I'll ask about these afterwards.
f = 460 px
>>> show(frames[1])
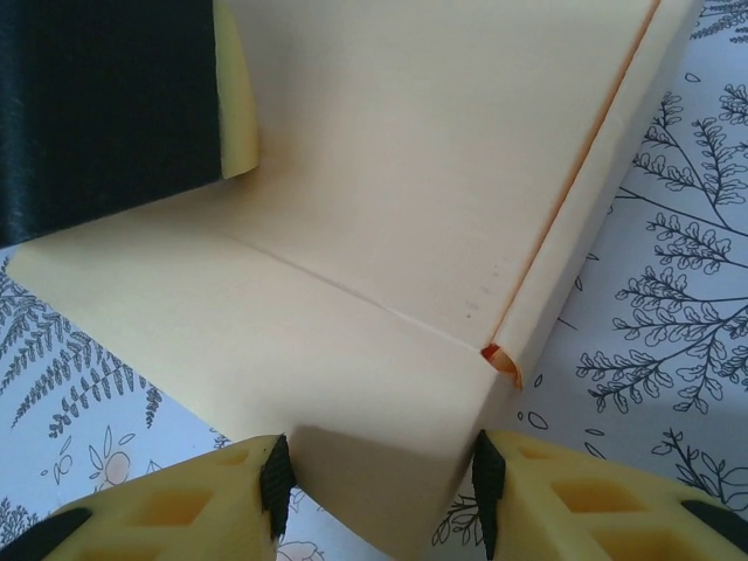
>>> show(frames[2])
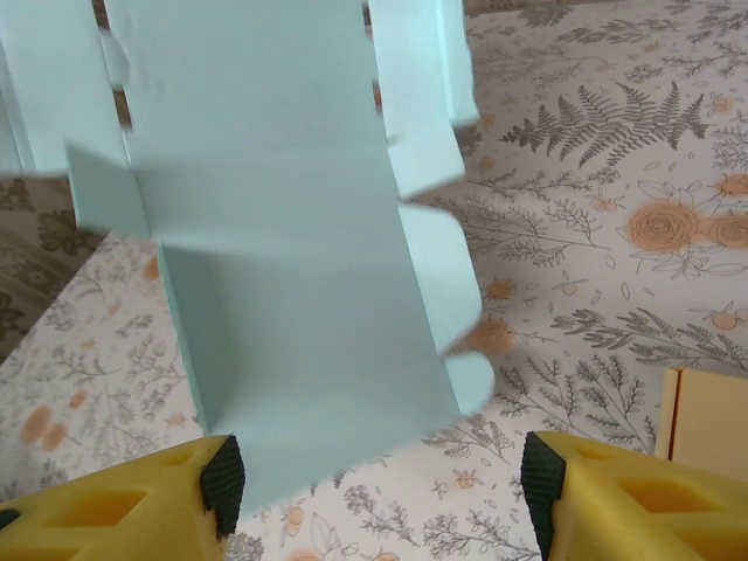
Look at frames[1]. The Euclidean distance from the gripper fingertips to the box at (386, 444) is 0.6 centimetres.
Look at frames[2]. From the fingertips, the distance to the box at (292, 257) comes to 16.9 centimetres.
